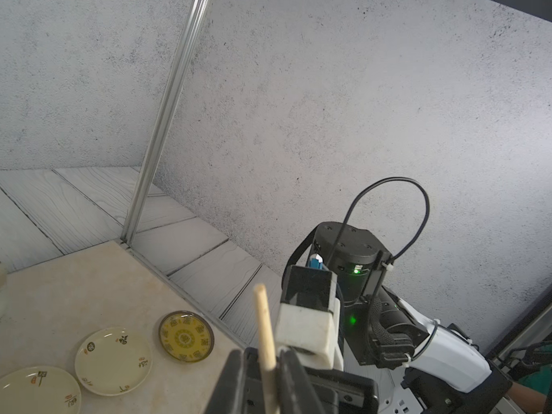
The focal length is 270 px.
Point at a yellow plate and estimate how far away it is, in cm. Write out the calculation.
Position in the image: (187, 340)
Edge pixels: (160, 323), (212, 349)
Apparent size = sqrt((212 - 160)^2 + (349 - 323)^2) = 58 px
True size ≈ 14.8 cm
Depth = focal length * true size / apparent size = 270 * 14.8 / 58 = 68.9 cm
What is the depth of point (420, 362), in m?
0.350
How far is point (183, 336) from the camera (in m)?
0.708
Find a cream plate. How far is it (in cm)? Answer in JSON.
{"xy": [33, 399], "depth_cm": 46.7}
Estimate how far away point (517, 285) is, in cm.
56.8
